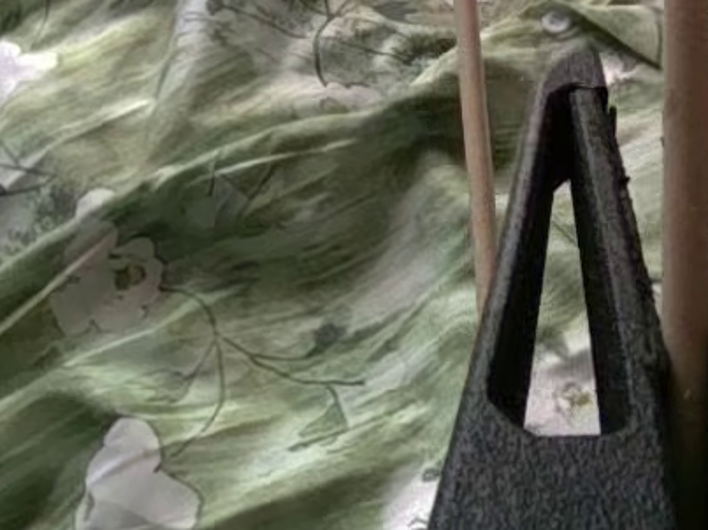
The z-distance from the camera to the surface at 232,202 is 44.8 cm.
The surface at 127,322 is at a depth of 45.1 cm.
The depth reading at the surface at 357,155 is 44.5 cm.
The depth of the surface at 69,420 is 42.1 cm.
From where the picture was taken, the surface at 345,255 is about 44.5 cm away.
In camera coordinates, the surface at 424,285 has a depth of 42.8 cm.
